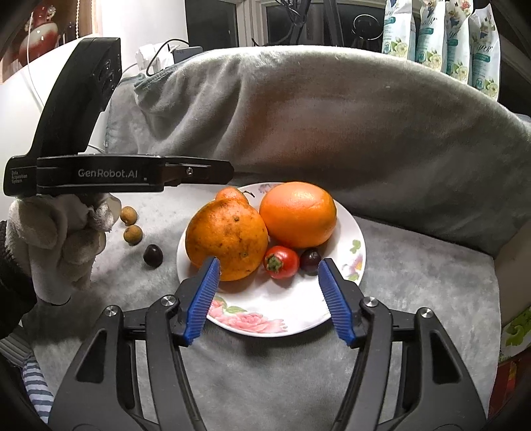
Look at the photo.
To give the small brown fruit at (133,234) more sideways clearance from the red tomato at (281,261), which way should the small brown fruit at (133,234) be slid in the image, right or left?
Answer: Left.
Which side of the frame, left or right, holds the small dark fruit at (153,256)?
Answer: Left.
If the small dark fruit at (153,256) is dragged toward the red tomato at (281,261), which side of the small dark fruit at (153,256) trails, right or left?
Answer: Left.
